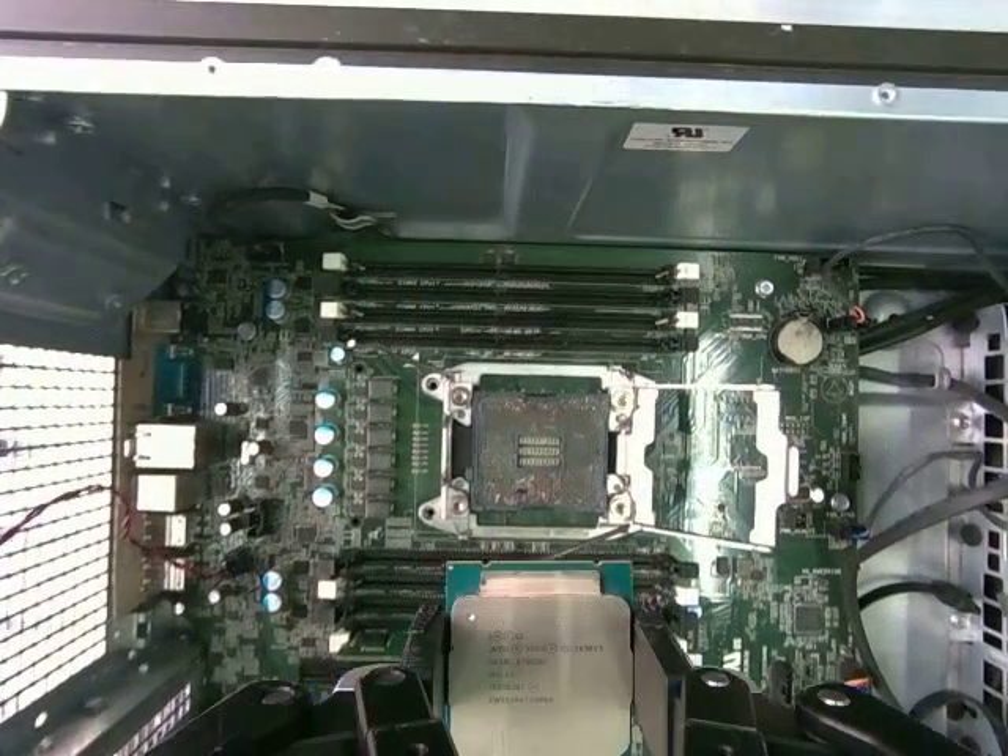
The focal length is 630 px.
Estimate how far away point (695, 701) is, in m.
0.101
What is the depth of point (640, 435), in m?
0.266
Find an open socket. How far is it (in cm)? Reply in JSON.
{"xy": [541, 451], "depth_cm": 27.1}
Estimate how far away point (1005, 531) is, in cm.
27.1
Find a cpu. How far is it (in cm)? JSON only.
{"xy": [541, 655], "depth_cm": 14.6}
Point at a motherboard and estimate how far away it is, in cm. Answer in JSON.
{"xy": [731, 314], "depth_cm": 27.8}
